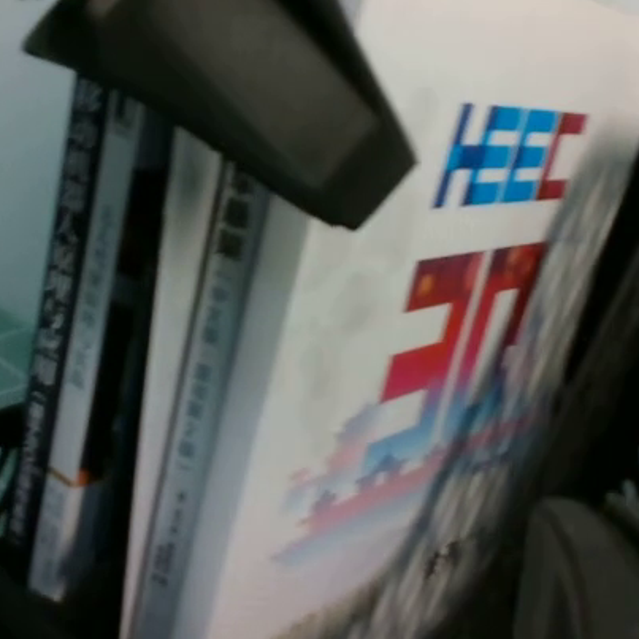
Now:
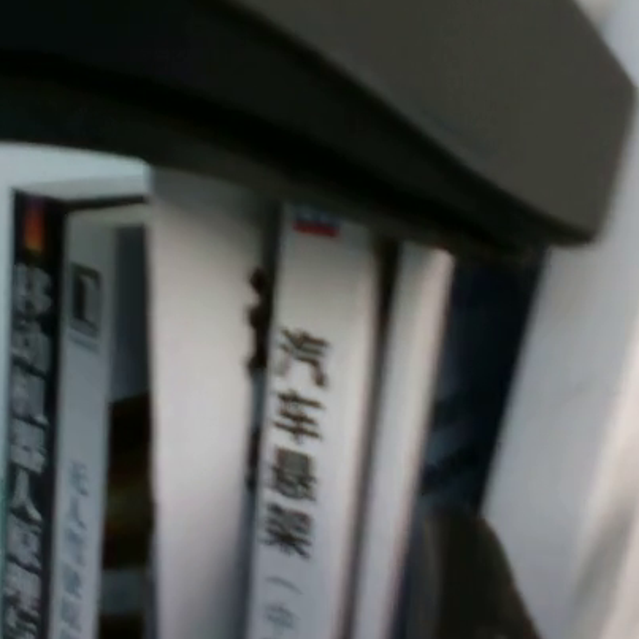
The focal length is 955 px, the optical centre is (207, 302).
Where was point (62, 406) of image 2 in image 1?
[101, 171]
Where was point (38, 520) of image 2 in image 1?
[75, 244]
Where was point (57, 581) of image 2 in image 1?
[84, 281]
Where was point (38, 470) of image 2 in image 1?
[79, 211]
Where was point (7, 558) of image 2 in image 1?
[49, 269]
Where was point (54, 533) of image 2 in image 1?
[85, 251]
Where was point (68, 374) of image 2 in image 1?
[108, 151]
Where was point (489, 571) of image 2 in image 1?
on the gripper
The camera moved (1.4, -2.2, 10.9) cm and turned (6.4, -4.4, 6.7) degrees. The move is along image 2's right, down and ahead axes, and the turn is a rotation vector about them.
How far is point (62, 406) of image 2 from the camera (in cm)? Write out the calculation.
In image 1: (101, 171)
Lens distortion: small
Without the rotation = (101, 171) rotated by (-6.4, 4.4, -6.7) degrees = (167, 288)
Shift in y = 288 − 406 = -118 px
Pixels from centre = 288 − 302 = -14 px
Depth = (focal length × move down − pixels from centre × move ahead) ÷ shift = (955 × (-2.2) − (-14) × 10.9) ÷ (-118) = (-2101 − (-152.6)) ÷ (-118) = -1948.4 ÷ (-118) = 16.5 cm
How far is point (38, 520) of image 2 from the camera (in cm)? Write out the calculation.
In image 1: (75, 244)
Lens distortion: small
Without the rotation = (75, 244) rotated by (-6.4, 4.4, -6.7) degrees = (149, 362)
Shift in y = 362 − 520 = -158 px
Pixels from centre = 362 − 302 = 60 px
Depth = (focal length × move down − pixels from centre × move ahead) ÷ shift = (955 × (-2.2) − 60 × 10.9) ÷ (-158) = (-2101 − 654) ÷ (-158) = -2755 ÷ (-158) = 17.4 cm
